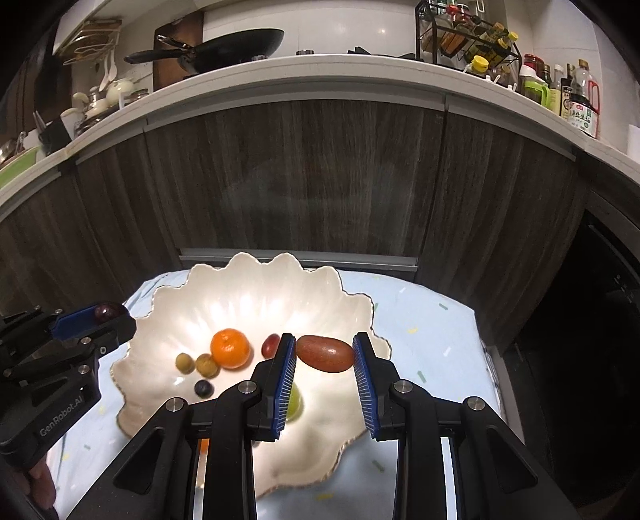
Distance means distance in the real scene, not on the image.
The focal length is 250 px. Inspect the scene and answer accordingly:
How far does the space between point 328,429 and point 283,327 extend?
14.1 cm

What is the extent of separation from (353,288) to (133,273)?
0.715m

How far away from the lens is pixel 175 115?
338 mm

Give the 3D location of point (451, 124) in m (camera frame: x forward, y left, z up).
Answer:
(0.319, -0.215, 0.256)

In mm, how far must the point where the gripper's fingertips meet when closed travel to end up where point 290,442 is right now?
138

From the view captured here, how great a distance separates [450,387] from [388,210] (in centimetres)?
32.7

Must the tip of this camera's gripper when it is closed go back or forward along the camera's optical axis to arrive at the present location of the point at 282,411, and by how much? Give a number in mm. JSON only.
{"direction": "back", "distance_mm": 57}

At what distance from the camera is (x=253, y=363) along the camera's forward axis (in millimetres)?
262

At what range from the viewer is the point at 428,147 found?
354 millimetres

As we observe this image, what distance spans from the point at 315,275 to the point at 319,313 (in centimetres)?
4.6

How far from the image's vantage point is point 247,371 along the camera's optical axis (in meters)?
0.254

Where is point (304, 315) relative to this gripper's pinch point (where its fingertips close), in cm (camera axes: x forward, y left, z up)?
(16.7, 2.5, -1.2)

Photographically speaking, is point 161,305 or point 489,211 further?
point 489,211

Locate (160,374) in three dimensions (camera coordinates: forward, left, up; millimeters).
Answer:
(224, 189, -114)

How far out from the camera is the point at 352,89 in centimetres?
30.9

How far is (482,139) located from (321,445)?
50.0 centimetres

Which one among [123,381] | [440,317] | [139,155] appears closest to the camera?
[123,381]

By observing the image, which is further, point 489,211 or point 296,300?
point 489,211

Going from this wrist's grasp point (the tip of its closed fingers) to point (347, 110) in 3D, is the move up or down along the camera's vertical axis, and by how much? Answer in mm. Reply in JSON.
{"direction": "up", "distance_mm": 304}

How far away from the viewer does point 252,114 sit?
1.134 ft

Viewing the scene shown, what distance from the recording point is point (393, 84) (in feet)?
0.957

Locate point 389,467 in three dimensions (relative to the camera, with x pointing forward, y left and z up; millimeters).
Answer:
(172, -61, -178)

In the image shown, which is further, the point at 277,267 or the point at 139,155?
the point at 139,155

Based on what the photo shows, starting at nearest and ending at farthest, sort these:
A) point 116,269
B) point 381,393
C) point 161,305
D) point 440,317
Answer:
point 381,393 → point 161,305 → point 440,317 → point 116,269

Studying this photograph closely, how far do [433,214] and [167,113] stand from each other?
567 mm

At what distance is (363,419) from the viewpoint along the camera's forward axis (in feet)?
0.550

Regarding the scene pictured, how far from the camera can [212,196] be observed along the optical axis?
0.455 meters
